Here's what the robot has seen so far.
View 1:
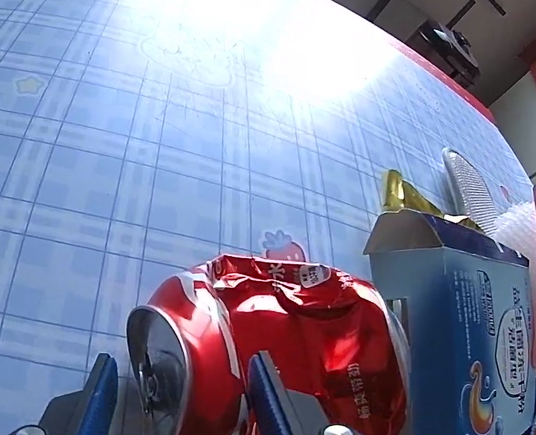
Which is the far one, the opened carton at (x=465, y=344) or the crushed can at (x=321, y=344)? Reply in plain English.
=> The opened carton.
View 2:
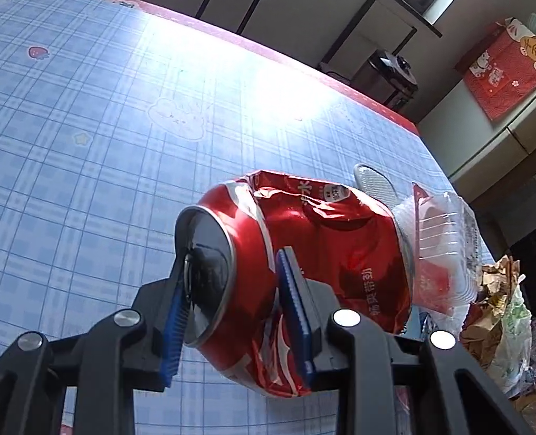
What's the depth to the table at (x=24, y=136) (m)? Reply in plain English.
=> Estimated at 0.218 m.
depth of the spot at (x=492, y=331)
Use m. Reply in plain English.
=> The spot at (x=492, y=331) sits about 0.289 m away.
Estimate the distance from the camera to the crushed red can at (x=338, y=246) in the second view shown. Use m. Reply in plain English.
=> Approximately 0.125 m.
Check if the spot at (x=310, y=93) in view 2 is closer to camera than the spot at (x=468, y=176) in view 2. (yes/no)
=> yes
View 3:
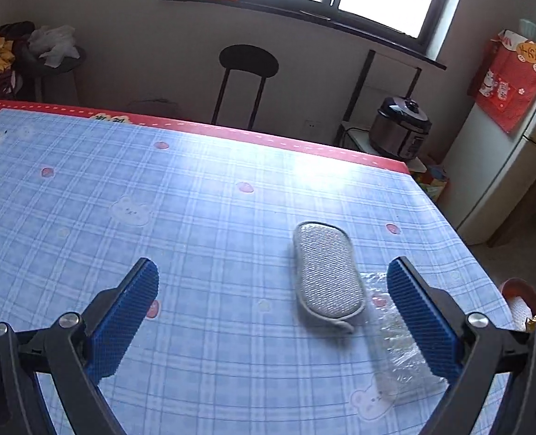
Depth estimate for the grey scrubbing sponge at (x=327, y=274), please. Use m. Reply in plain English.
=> 0.363 m.
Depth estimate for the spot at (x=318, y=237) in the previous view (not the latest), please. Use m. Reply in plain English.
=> Roughly 0.123 m.
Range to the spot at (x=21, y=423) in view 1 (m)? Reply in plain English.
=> About 0.096 m.
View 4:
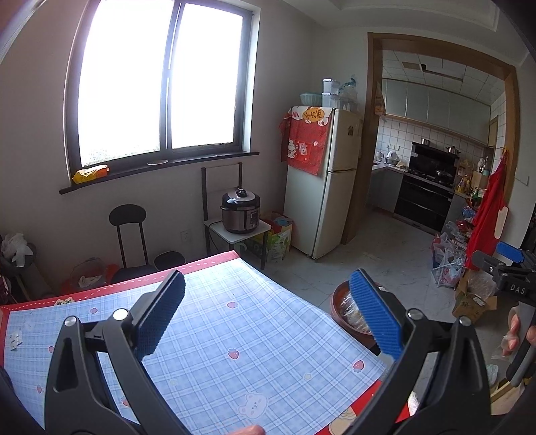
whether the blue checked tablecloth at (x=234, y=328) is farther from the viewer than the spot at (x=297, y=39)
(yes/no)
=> no
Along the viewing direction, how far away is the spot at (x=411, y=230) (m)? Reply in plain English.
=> 2.608 m from the camera.
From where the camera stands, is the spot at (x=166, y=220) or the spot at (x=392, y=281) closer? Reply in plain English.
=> It's the spot at (x=166, y=220).
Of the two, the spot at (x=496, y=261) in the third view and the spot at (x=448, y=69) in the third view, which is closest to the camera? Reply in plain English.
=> Looks like the spot at (x=448, y=69) in the third view.
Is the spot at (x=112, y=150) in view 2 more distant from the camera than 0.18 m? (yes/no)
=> yes
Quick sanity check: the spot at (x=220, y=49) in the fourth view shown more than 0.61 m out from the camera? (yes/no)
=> yes
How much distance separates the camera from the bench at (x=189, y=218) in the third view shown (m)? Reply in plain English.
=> About 0.399 m from the camera.
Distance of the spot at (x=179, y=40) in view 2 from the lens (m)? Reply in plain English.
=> Close to 0.407 m.
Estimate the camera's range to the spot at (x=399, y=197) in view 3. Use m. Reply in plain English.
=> Around 0.551 m.
